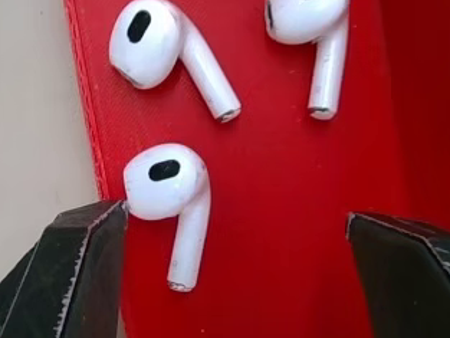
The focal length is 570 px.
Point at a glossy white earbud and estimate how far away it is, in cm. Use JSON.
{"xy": [167, 183], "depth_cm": 12.2}
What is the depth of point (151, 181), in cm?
12.3
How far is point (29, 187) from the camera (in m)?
0.13
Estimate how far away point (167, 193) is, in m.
0.12
